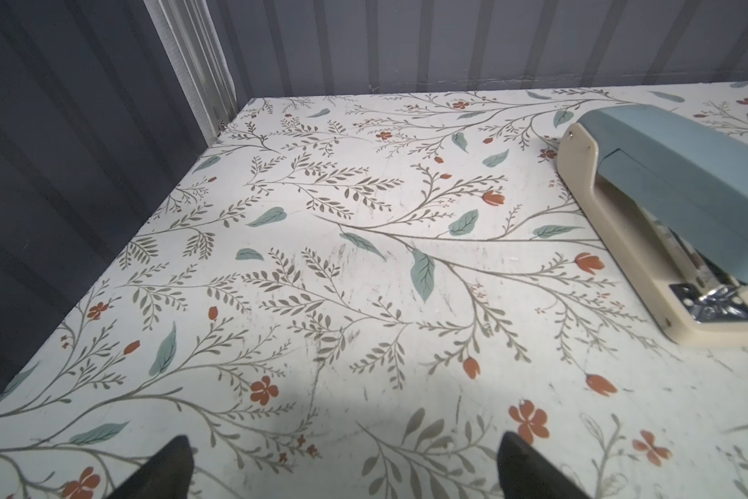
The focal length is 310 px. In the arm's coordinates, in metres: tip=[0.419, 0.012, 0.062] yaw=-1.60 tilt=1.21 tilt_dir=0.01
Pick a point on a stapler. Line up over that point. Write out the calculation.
Stapler: pixel (663, 200)
Going straight down, the gripper lands at: (354, 482)
Offset right in the picture ≈ 0.160 m
Offset up in the picture ≈ 0.101 m
Picture right, in the arm's axes = (cos(yaw), sin(yaw)) = (cos(-1.60), sin(-1.60)) = (-0.029, -1.000)
Picture up, in the arm's axes = (-sin(yaw), cos(yaw)) = (1.000, -0.029)
Move = offset right × picture right + offset up × picture up = 0.160 × (-0.029, -1.000) + 0.101 × (1.000, -0.029) = (0.096, -0.163) m
New position = tip + move = (0.419, 0.012) + (0.096, -0.163) = (0.515, -0.151) m
Distance to move = √(0.096² + (-0.163)²) = 0.189 m
Already lined up (within 0.02 m)? 0.189 ≥ 0.02, so no
